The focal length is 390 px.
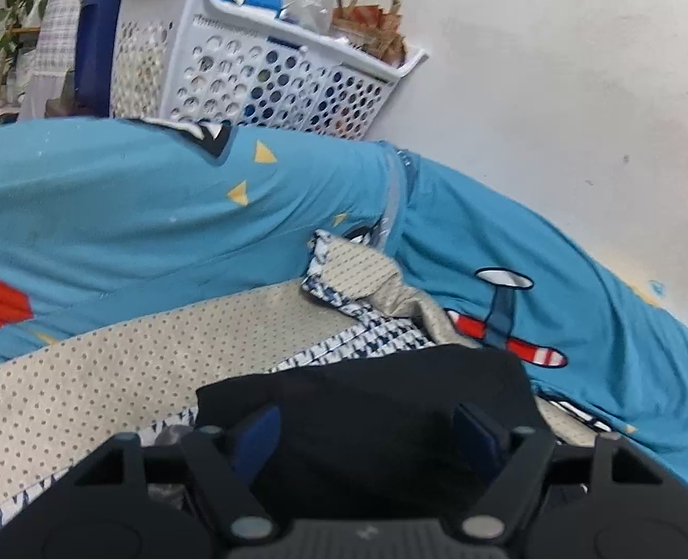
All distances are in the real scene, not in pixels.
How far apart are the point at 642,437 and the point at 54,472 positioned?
0.562 metres

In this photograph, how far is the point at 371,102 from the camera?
0.553 metres

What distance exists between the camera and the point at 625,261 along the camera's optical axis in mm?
439

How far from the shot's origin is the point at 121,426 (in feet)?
0.705

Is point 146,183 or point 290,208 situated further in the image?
point 290,208

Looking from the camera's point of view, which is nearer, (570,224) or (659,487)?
(659,487)

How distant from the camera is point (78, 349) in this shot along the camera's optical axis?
0.746 feet

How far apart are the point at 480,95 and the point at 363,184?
0.262 meters

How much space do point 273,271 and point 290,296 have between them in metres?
0.036

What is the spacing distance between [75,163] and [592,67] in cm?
60.0

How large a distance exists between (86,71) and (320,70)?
389 mm

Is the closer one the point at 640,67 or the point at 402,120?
the point at 640,67

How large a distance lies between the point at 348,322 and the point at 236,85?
285mm

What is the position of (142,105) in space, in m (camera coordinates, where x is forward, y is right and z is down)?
(0.359, -0.220, -0.194)

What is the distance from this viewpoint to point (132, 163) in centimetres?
22.1

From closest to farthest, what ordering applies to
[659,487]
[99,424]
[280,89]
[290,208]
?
[659,487] → [99,424] → [290,208] → [280,89]

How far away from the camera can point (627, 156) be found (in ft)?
1.359

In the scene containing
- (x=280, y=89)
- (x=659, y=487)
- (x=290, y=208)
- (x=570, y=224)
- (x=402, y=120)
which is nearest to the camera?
(x=659, y=487)

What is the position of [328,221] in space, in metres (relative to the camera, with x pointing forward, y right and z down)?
(0.424, -0.017, -0.063)

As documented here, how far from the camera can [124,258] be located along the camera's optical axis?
0.810ft

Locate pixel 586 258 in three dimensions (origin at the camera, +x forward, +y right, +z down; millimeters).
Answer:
(414, 295, -32)

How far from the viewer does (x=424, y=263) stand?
1.647 feet

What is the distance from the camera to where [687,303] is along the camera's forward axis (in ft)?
1.264
